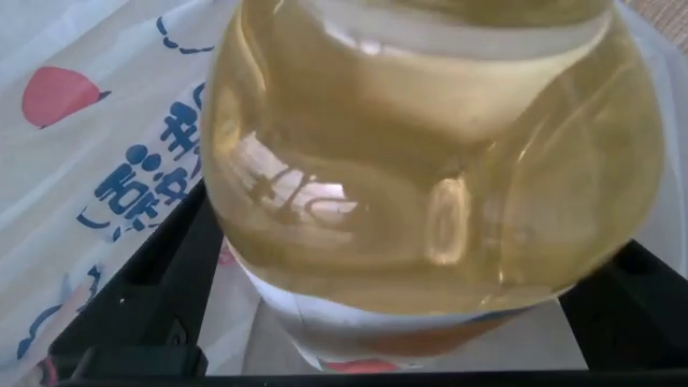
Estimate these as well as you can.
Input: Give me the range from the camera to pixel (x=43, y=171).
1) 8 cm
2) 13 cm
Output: 2) 13 cm
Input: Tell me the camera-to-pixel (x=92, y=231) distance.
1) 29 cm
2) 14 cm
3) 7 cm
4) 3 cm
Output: 2) 14 cm
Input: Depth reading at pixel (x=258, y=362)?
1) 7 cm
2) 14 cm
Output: 2) 14 cm
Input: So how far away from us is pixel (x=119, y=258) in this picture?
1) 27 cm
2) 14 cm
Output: 2) 14 cm
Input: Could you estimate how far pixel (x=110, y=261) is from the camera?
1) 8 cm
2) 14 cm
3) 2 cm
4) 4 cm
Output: 2) 14 cm
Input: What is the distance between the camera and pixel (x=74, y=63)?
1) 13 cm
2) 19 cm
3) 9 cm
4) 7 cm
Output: 1) 13 cm
